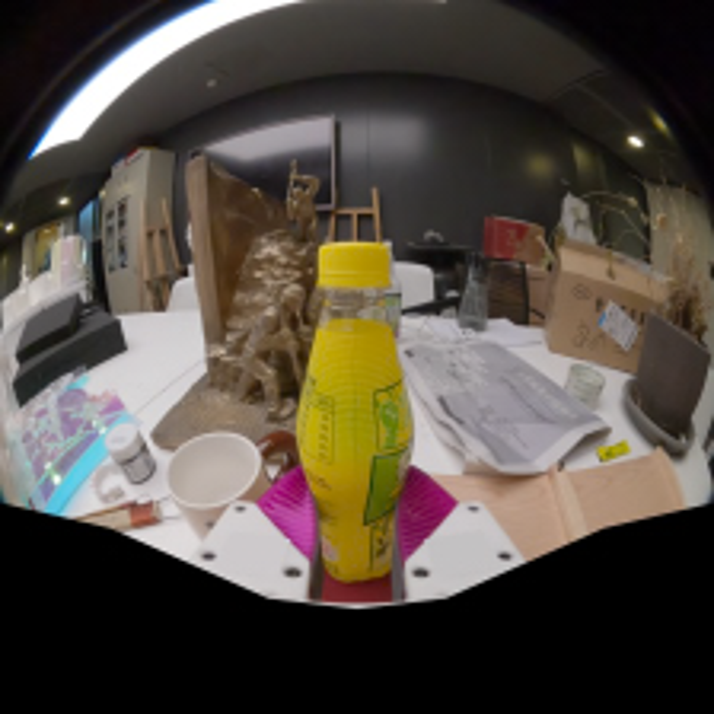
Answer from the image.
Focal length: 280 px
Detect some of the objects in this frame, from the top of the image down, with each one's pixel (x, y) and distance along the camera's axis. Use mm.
- cardboard box: [505, 237]; 1579 mm
- bronze sculpture: [259, 301]; 401 mm
- white cup: [208, 473]; 210 mm

